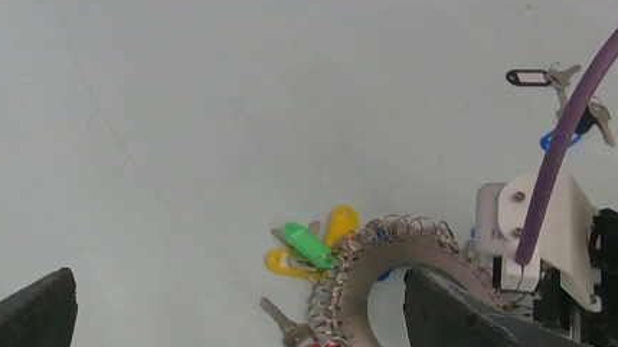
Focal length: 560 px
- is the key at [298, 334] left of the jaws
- nope
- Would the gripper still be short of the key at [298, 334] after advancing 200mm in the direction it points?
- nope
